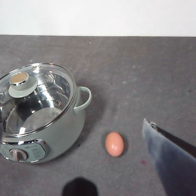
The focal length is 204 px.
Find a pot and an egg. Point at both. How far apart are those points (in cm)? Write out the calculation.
Pot: pixel (61, 134), depth ≈ 44.9 cm
Egg: pixel (114, 144), depth ≈ 46.8 cm
Offset across the image ≈ 12.3 cm
Depth offset = 46.8 − 44.9 = 1.9 cm
Distance = √(offset across the image² + depth offset²) = √(12.3² + 1.9²) = 12.4 cm
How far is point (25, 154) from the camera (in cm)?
43.6
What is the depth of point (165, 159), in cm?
10.9
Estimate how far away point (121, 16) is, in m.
0.789
